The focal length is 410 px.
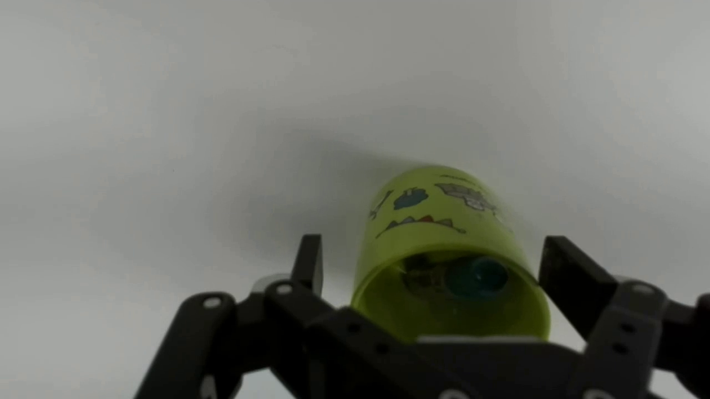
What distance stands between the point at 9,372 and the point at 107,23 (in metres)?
0.336

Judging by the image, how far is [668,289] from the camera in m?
0.256

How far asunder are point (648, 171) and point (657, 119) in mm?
29

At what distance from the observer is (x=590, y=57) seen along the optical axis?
205 mm

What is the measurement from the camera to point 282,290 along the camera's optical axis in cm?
11.4

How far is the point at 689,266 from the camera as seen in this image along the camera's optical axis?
24.7 cm

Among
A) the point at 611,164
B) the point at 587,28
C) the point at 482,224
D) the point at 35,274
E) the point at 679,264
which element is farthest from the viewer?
the point at 35,274

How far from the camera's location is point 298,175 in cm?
25.1

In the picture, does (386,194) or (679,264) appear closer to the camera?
(386,194)

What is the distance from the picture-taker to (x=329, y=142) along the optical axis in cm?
24.0

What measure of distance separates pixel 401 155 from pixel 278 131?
0.243 feet

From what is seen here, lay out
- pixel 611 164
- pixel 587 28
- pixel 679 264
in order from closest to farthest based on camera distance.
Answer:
pixel 587 28
pixel 611 164
pixel 679 264

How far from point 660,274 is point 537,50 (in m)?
0.161

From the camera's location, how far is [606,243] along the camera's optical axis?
9.74 inches

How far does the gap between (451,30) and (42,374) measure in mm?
433

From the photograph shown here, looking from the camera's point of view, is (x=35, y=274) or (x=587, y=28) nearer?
(x=587, y=28)

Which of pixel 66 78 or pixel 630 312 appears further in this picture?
pixel 66 78

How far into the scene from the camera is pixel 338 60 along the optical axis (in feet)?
0.720

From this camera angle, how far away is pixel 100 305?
1.040ft

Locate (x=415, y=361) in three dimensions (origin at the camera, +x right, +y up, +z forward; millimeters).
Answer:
(11, -31, 79)

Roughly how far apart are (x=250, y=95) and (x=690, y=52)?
0.227m

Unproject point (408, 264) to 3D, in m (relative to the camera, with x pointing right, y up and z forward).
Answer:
(0.031, -0.038, 0.243)

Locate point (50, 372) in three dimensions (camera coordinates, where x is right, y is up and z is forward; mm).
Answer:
(-269, -151, 358)
